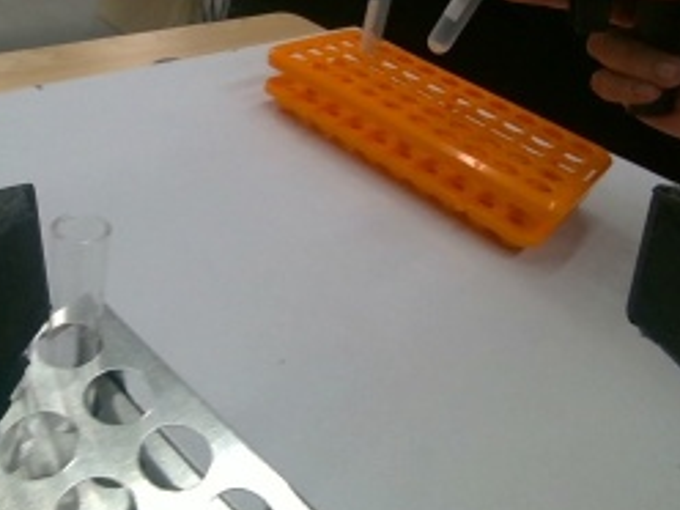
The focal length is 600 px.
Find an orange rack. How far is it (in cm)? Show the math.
Location: (440, 132)
Endpoints: (269, 55), (573, 207)
Size in pixels = √((573 - 269)² + (207 - 55)²) = 340 px
Real size ≈ 23.9 cm
Distance from the camera = focal length · real size / size in pixels = 600 · 23.9 / 340 = 42.2 cm
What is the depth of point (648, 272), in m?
0.089
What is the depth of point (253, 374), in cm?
26.8
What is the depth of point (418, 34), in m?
1.288
